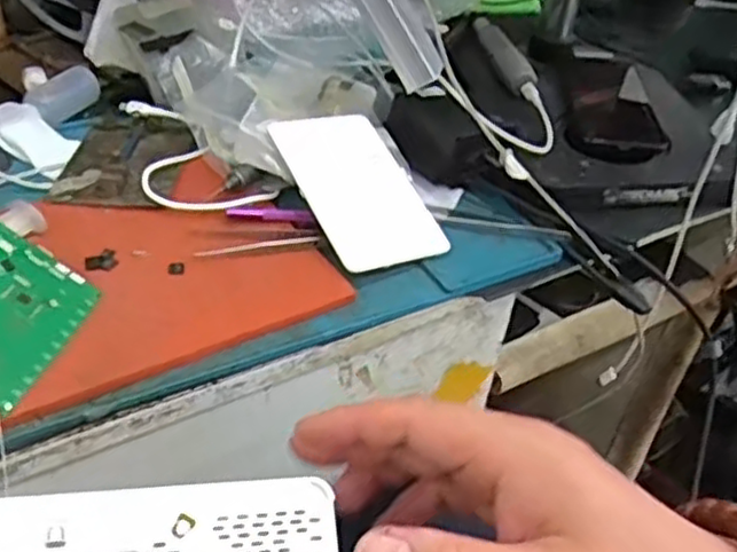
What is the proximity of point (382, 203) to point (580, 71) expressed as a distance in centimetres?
31.7

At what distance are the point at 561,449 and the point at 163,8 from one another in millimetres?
634

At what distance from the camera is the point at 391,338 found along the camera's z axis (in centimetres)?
54.4

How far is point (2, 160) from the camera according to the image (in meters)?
0.629

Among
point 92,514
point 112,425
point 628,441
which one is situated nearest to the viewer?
point 92,514

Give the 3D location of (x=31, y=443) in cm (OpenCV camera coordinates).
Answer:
(-18.3, 9.1, 42.5)

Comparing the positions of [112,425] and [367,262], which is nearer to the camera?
[112,425]

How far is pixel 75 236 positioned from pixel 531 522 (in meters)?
0.390

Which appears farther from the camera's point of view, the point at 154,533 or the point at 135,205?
the point at 135,205

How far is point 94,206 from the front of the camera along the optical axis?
56.6cm

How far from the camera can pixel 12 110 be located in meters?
0.631

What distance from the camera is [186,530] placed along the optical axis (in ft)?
0.856

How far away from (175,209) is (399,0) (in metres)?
0.228

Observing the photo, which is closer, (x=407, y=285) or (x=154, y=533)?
(x=154, y=533)

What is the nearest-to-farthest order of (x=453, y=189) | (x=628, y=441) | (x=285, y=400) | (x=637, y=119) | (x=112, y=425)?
(x=112, y=425) < (x=285, y=400) < (x=453, y=189) < (x=637, y=119) < (x=628, y=441)

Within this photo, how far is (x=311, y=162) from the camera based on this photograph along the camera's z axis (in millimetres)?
575

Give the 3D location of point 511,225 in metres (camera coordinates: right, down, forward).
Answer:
(0.108, -0.038, 0.606)

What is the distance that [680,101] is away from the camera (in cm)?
75.2

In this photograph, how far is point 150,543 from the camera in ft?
0.838

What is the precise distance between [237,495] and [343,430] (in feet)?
0.166

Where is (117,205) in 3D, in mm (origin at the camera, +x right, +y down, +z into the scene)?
(-182, -51, 569)

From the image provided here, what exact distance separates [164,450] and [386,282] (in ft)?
0.611

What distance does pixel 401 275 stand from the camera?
54.6 centimetres
